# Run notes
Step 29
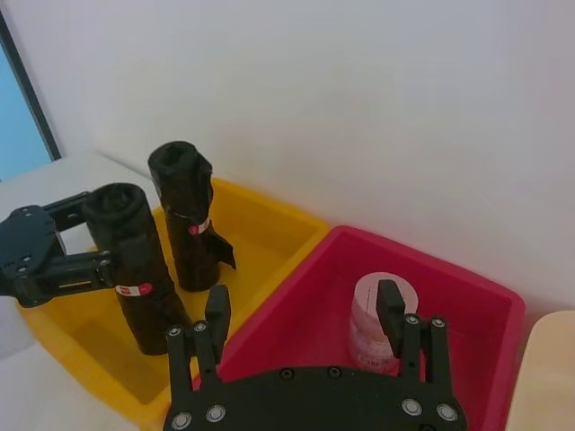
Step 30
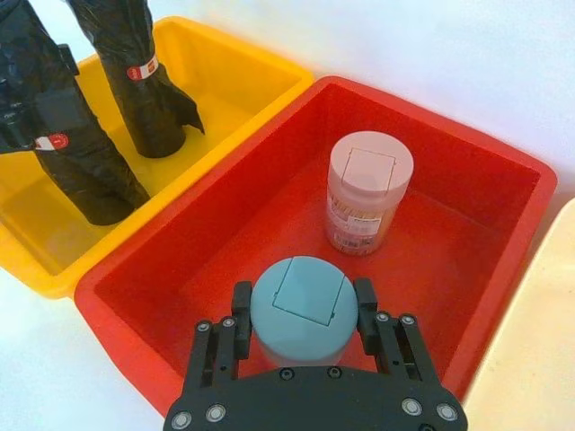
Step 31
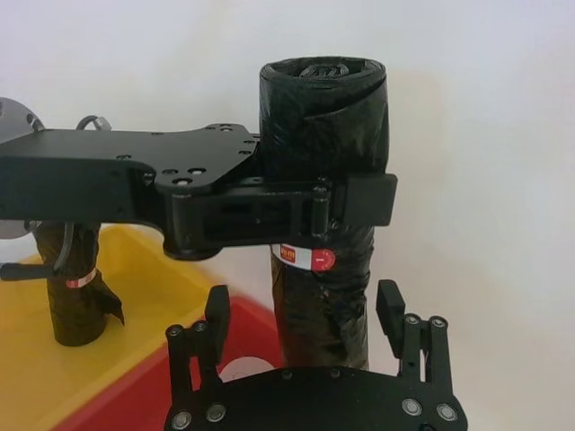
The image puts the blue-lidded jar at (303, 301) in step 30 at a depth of 148 millimetres.
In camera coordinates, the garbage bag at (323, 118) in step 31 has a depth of 106 millimetres.
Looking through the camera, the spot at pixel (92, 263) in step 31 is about 314 millimetres away.
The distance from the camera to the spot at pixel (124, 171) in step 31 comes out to 118 millimetres.
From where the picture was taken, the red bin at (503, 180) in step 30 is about 237 millimetres away.
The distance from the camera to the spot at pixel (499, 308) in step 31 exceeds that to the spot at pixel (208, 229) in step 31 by 125 millimetres.
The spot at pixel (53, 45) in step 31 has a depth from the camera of 430 millimetres.
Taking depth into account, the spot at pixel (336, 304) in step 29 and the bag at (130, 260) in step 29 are 207 millimetres apart.
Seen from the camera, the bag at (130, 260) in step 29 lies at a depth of 247 millimetres.
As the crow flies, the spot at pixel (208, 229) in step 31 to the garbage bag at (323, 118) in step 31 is 48 millimetres.
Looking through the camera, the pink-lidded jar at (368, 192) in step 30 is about 199 millimetres away.
